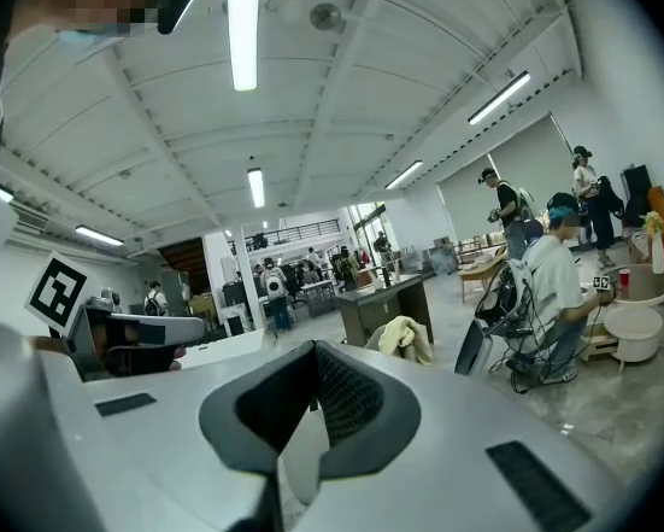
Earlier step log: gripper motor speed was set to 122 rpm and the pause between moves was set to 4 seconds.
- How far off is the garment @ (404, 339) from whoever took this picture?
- Estimated at 0.53 meters.
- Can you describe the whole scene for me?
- A dark-edged gripper on a pale grey body fills the foreground, with a black-and-white square marker on the left. Behind it is a large white room with long ceiling lights, a dark desk and a pale yellow cloth near the middle. People are spread around the room, including a seated person in a white top on the right and others standing behind.
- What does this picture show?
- It shows a wide, fisheye view of a bright, white-walled room where several people, some wearing backpacks and caps, are standing or sitting among tables and equipment.
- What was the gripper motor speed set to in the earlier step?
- 122 rpm
